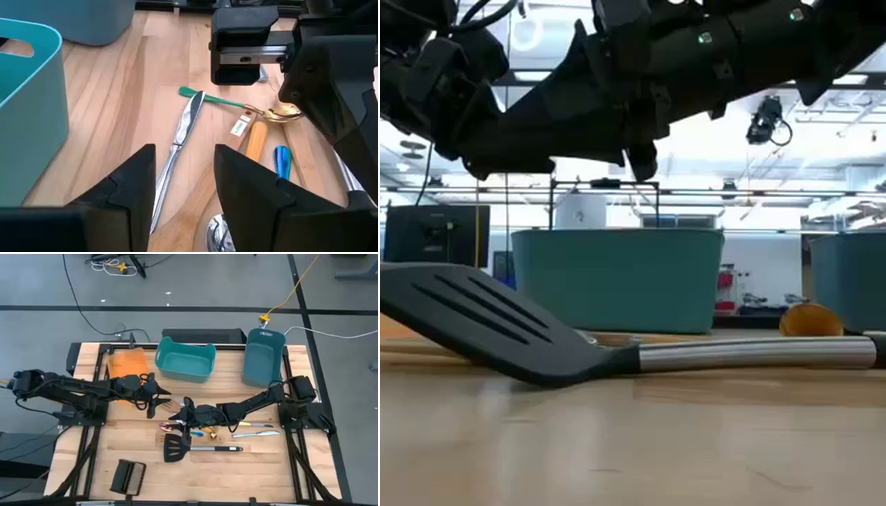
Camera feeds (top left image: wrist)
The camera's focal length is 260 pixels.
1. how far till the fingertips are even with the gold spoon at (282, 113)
20.5 centimeters.
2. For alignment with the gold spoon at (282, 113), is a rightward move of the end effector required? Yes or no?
Yes.
